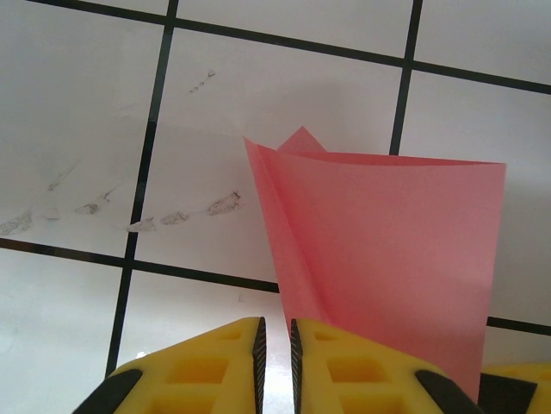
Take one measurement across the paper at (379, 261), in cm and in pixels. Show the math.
Real size ≈ 9.4 cm
Edge pixels: (269, 242), (490, 281)
Size in the image = √((490 − 269)² + (281 − 242)²) = 224 px
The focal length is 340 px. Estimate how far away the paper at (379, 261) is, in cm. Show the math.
Distance from the camera = focal length × real size ÷ size in the image = 340 × 9.4 ÷ 224 = 14.3 cm
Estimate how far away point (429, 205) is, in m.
0.14
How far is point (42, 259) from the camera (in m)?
0.14
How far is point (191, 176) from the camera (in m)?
0.14
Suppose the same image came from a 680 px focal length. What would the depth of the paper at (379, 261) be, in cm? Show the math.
Distance from the camera = focal length × real size ÷ size in the image = 680 × 9.4 ÷ 224 = 28.5 cm
